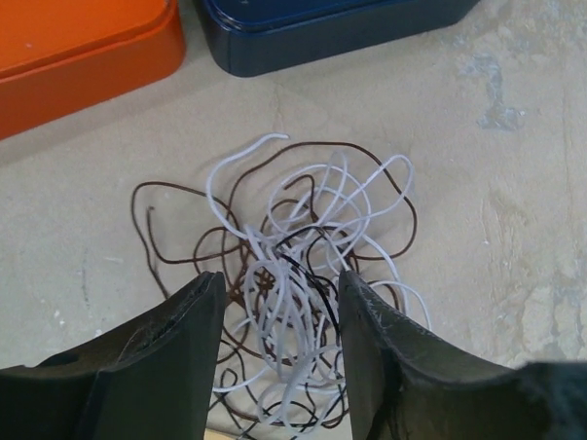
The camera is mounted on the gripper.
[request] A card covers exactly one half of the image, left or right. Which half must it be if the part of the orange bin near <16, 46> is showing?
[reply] Right
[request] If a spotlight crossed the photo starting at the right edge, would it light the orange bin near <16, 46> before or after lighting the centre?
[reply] After
